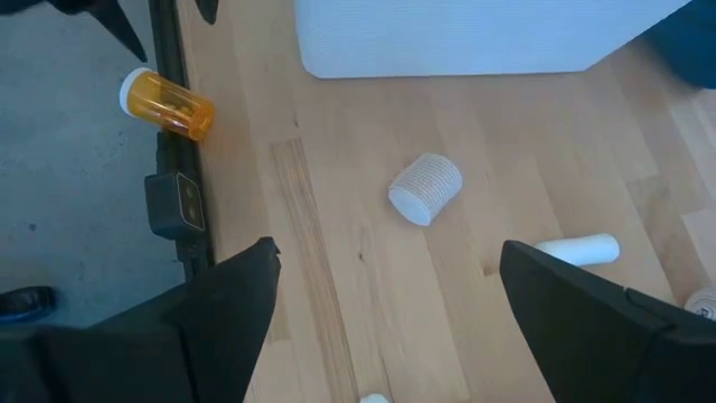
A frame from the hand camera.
- Is point 684,382 nearer to the camera than point 337,305, or the other way round?
- Point 684,382
- How much distance separates the camera from the beige bandage roll at 425,189?
- 312 millimeters
- How far off is point 424,96 from whoever took this picture?
- 384 millimeters
- What's the distance to point 53,81 from the camera position?
- 344 millimeters
- Point 452,156 is how far from the camera?
- 371 millimeters
- How far into the scene is point 636,72, counting from the camera?
- 424 millimeters
- Checking: how far is point 497,347 from my camera right now?
- 325 millimeters
